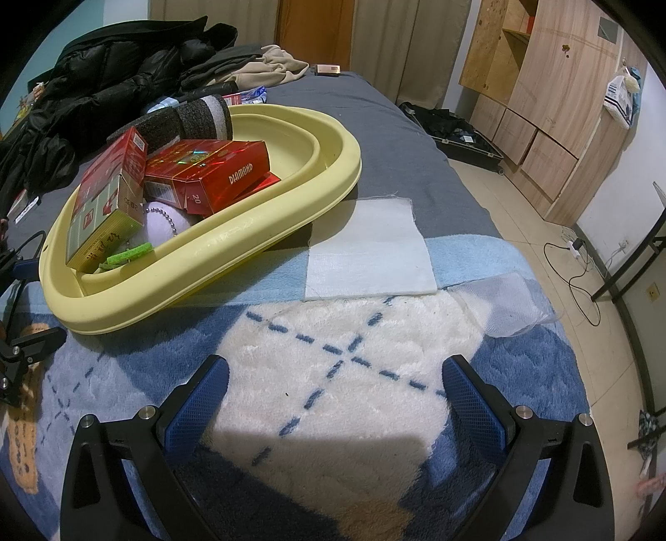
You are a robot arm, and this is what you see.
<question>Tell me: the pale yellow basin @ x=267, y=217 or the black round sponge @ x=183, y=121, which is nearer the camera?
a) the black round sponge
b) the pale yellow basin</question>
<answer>b) the pale yellow basin</answer>
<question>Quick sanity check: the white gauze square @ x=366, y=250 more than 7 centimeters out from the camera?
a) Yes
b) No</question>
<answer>a) Yes</answer>
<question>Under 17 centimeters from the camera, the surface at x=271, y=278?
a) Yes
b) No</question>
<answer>a) Yes</answer>
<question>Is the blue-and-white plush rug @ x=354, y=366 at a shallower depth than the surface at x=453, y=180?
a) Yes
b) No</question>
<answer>a) Yes</answer>
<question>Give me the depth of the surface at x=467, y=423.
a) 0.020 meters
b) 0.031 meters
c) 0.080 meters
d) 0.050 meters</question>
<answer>c) 0.080 meters</answer>
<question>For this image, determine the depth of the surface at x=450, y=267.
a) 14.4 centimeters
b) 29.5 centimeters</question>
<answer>a) 14.4 centimeters</answer>
